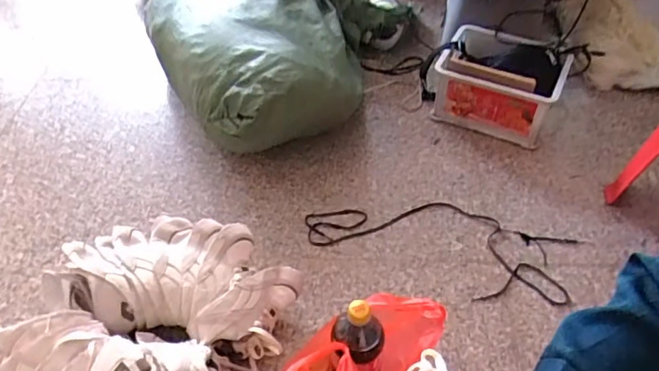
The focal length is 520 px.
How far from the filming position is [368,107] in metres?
1.36

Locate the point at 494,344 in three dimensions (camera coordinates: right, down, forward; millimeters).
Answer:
(296, 284, 930)

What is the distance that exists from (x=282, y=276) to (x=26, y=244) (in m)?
0.57

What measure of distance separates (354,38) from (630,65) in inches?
30.74

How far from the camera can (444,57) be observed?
1.28 metres

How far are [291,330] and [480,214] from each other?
479 millimetres

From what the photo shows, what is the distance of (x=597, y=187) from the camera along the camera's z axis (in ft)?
3.93

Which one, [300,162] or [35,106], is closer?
[300,162]

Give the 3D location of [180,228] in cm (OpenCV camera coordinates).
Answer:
(-27.4, 7.9, 95.2)

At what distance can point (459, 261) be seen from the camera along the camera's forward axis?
1046mm

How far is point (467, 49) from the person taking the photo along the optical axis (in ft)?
4.37

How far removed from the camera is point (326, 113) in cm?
120.8

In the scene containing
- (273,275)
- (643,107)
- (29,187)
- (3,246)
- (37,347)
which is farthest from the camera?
(643,107)

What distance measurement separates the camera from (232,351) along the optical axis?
84.2 centimetres

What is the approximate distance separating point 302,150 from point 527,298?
0.60m

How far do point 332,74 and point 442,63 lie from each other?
297 mm

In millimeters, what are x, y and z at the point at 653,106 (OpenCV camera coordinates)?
(865, -211, 1386)

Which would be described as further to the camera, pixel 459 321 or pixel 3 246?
pixel 3 246

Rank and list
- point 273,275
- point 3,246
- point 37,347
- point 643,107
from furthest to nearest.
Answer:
point 643,107 → point 3,246 → point 273,275 → point 37,347

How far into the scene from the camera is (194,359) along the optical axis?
788mm

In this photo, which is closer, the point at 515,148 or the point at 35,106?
the point at 515,148

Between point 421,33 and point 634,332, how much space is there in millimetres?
1493

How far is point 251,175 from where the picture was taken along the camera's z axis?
120.1cm
